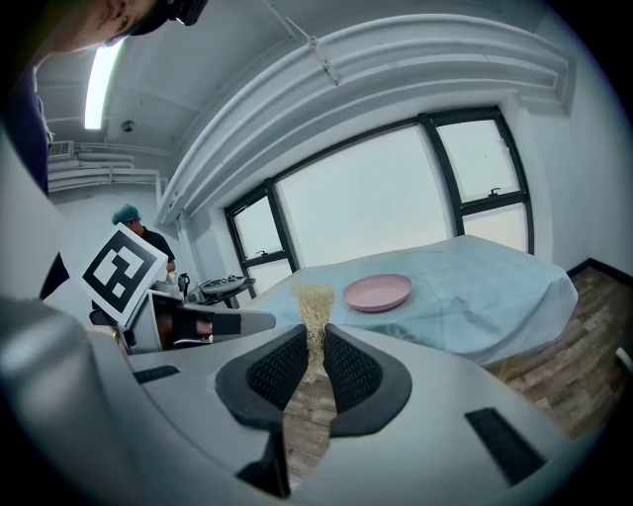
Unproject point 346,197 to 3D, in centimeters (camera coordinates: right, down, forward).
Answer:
(29.8, -53.0, 140.2)

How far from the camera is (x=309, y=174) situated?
1.496m

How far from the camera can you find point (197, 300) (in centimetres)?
117.4

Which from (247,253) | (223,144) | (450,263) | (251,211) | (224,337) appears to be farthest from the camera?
(247,253)

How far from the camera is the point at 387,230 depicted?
1320 mm

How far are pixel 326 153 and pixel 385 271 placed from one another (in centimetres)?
124.7

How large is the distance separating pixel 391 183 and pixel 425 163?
374mm

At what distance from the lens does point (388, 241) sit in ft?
4.396

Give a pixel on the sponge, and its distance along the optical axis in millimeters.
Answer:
[315, 307], 106 millimeters

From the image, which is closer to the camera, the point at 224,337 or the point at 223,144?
the point at 224,337

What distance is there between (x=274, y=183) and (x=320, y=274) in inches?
49.63

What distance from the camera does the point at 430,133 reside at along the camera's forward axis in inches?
34.83

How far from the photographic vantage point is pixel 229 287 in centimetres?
132.5

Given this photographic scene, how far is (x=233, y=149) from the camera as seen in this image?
3.722 ft

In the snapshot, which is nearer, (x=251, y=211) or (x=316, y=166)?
(x=316, y=166)

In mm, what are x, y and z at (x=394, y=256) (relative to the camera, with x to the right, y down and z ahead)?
(497, 34, 891)

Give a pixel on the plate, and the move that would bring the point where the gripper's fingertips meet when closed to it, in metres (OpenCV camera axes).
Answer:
(378, 294), offset (0.240, 0.108, 0.420)

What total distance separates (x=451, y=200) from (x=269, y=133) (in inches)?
66.75

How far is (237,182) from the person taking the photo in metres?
1.472
